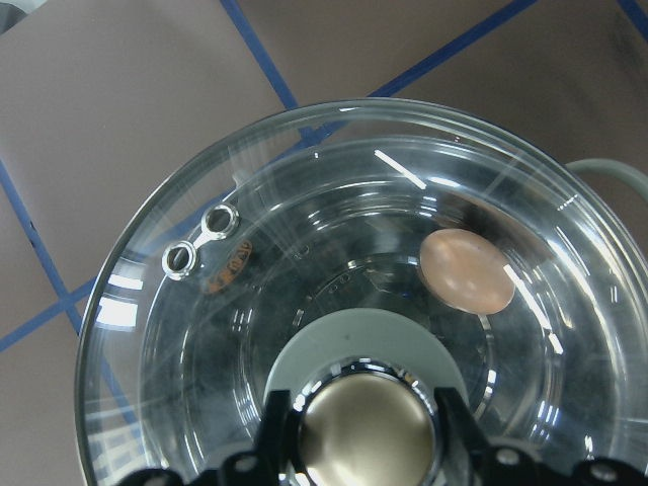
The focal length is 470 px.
Query: Do you know how wide the egg @ column 462, row 265 is? Measure in mm. Answer in JSON.
Result: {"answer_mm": 55}
Query: What's the camera's distance to the egg @ column 462, row 265? Measure in mm. Answer in JSON.
Result: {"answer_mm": 257}
